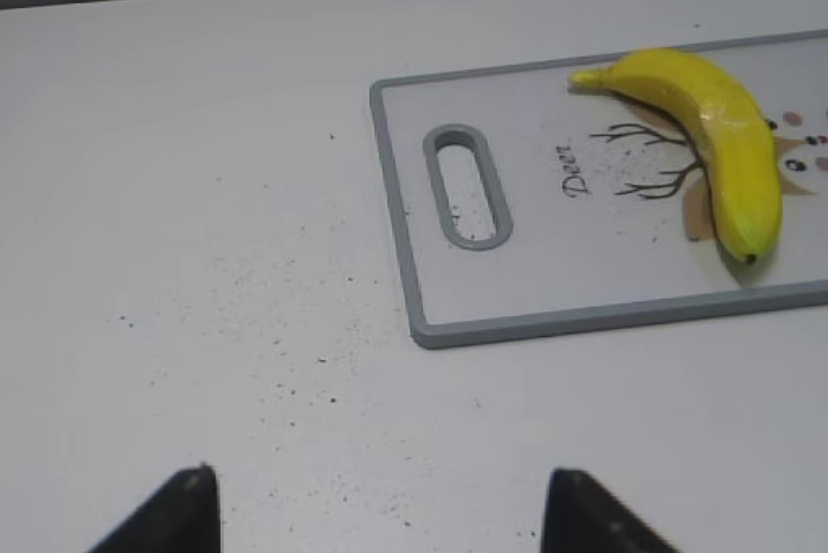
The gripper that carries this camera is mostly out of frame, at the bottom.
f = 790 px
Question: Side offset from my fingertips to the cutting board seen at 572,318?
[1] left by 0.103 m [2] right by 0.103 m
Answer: 2

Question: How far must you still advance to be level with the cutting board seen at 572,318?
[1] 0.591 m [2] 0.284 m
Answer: 2

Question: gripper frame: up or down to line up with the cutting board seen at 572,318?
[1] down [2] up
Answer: 1

